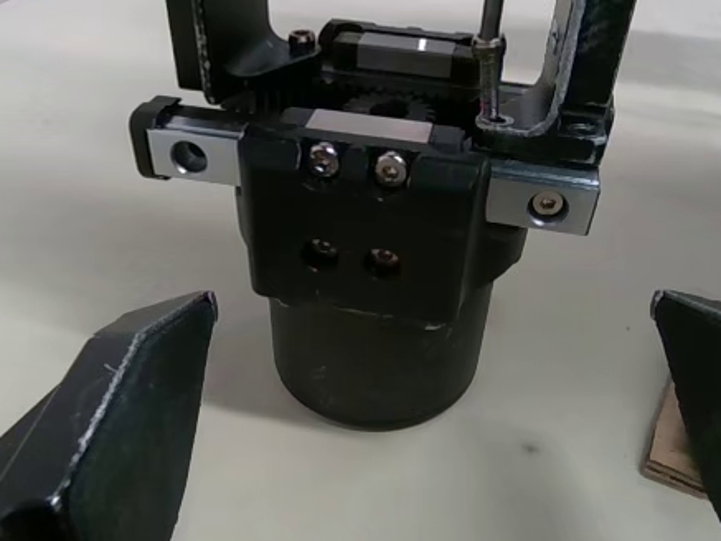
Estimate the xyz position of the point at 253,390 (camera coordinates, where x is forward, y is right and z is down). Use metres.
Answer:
(0.142, -0.023, 0.026)

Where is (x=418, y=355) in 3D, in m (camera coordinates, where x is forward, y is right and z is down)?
(0.121, 0.011, 0.016)

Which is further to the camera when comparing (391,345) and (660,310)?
(391,345)

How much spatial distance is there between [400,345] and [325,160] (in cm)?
4.1

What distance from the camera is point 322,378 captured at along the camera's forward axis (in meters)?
0.128

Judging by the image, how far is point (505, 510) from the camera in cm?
12.1

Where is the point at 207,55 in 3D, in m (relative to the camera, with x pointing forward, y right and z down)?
(0.101, -0.024, -0.033)

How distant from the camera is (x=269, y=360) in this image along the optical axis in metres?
0.149

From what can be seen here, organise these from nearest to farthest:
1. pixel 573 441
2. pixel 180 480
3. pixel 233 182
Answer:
pixel 180 480 → pixel 233 182 → pixel 573 441

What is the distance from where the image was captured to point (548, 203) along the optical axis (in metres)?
0.099

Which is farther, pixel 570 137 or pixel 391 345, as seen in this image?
pixel 391 345

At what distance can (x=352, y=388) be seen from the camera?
0.126 m

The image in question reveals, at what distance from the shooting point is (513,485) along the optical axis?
12.5 cm

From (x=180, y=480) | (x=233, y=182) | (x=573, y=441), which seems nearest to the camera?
(x=180, y=480)

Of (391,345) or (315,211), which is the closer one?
(315,211)

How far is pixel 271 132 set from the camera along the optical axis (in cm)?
9.4

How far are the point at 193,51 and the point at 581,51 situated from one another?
5.8cm

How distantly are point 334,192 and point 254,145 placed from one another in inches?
0.51

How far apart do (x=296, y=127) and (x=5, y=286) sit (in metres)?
0.109

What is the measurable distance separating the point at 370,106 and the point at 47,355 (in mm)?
92

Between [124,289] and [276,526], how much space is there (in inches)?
3.02

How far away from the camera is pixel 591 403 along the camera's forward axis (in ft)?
0.462

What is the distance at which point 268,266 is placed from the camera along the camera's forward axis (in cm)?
10.3
